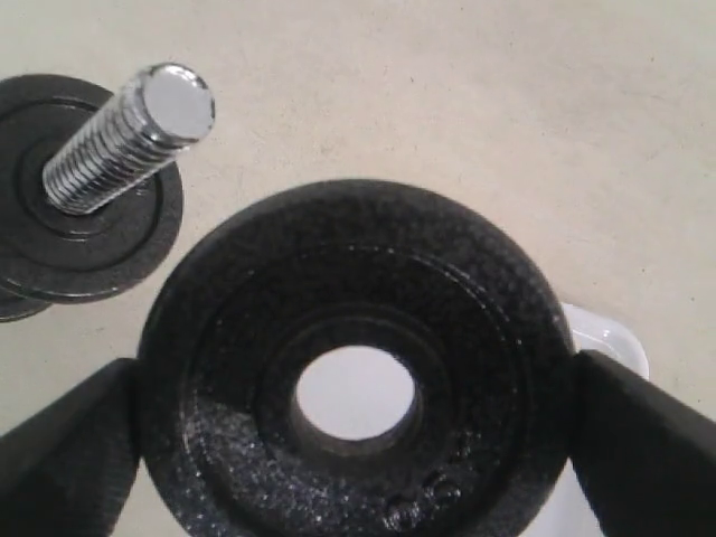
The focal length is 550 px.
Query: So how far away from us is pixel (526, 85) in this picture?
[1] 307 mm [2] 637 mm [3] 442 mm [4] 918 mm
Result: 3
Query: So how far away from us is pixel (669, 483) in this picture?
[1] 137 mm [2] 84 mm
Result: 2
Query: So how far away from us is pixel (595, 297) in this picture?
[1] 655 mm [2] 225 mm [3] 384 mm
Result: 3
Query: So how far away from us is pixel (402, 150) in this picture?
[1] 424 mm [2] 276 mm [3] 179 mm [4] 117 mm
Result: 1
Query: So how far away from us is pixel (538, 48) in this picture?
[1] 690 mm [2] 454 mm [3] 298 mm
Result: 2
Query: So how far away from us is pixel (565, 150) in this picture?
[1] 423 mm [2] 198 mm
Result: 1
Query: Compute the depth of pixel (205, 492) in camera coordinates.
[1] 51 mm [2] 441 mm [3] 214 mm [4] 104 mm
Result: 4
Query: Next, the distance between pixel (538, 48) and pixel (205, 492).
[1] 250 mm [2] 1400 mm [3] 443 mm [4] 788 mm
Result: 3
